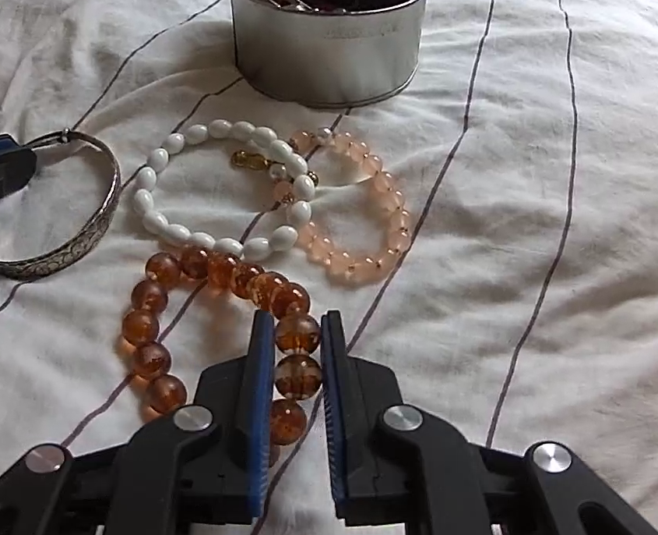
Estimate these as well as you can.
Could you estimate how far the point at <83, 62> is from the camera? It's 0.191 metres away.
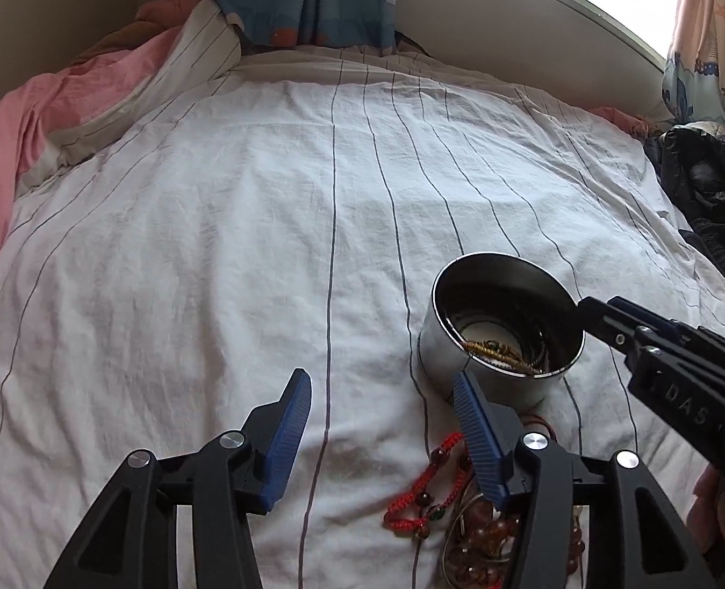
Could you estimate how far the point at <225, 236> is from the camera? It's 0.214 metres away.
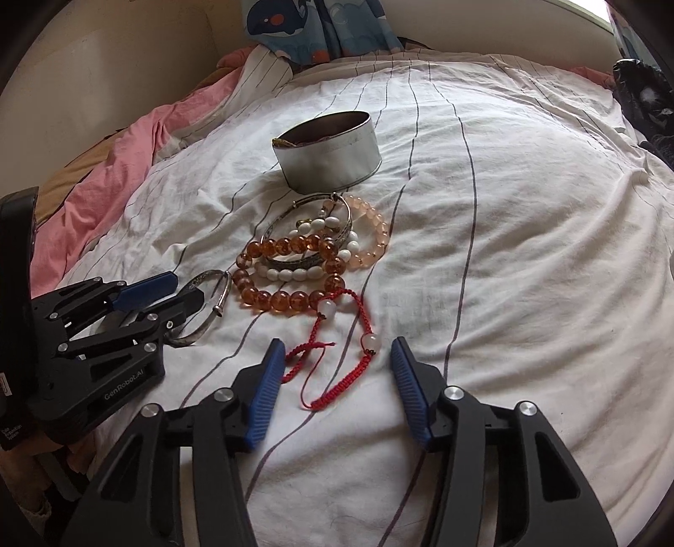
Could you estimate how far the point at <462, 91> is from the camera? It's 0.384 metres away.
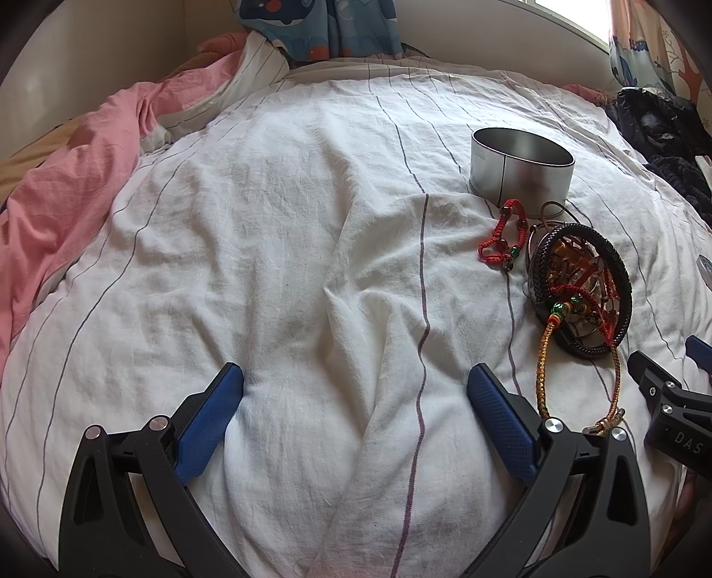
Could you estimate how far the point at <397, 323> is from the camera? It's 0.111 metres away.
